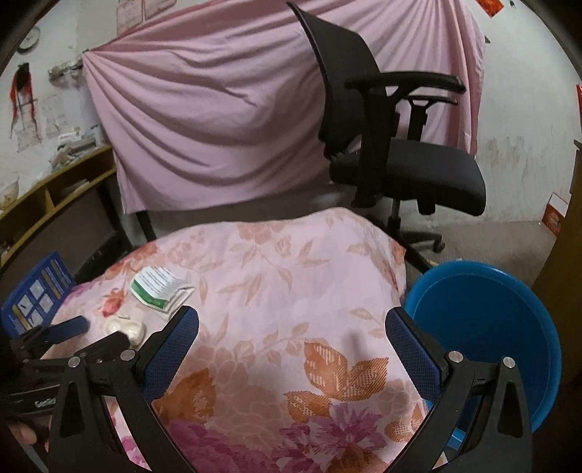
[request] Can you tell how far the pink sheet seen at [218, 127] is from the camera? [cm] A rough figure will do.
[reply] around 81 centimetres
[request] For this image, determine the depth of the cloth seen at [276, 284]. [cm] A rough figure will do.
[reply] around 19 centimetres
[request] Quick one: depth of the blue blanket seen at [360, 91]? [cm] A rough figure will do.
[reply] blue blanket not visible
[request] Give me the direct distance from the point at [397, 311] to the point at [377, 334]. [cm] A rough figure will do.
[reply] around 5 centimetres
